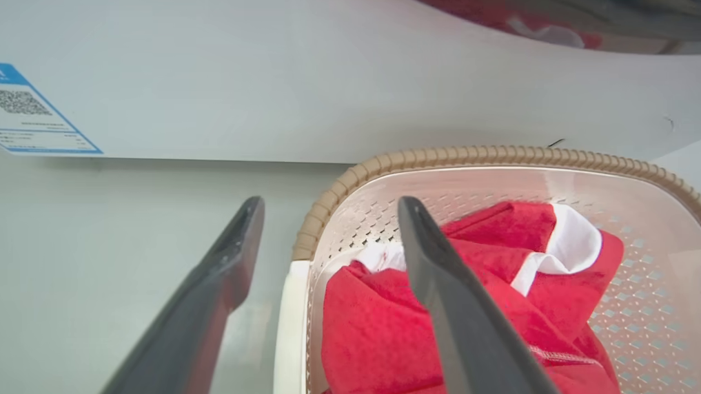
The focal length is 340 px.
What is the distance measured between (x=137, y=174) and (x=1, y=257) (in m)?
0.127

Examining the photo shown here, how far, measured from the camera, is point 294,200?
0.323 m

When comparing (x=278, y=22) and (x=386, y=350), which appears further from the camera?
(x=386, y=350)

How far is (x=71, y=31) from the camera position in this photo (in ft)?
0.491

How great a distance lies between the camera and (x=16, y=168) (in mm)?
280

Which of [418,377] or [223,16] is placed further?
[418,377]

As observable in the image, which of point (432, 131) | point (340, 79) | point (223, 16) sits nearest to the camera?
point (223, 16)

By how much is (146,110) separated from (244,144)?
0.240 feet

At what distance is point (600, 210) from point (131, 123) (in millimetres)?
343

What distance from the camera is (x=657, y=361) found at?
0.248 meters

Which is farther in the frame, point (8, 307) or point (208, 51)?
point (8, 307)

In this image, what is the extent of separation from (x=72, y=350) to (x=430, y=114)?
0.327 metres

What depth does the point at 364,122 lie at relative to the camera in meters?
0.244

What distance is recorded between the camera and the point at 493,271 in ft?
0.776

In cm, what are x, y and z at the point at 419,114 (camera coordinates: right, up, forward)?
(4.9, 5.8, 23.9)

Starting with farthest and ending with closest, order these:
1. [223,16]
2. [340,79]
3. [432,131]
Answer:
[432,131] > [340,79] > [223,16]

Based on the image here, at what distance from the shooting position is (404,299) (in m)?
0.232

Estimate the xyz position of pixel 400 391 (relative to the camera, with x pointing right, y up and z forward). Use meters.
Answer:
(0.031, -0.117, 0.202)

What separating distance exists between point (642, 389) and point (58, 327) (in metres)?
0.455

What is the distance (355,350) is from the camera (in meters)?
0.215

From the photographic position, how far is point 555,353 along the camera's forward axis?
0.738 ft

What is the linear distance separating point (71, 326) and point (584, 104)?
0.422 m

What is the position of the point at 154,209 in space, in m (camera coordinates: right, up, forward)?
(-0.181, -0.011, 0.298)
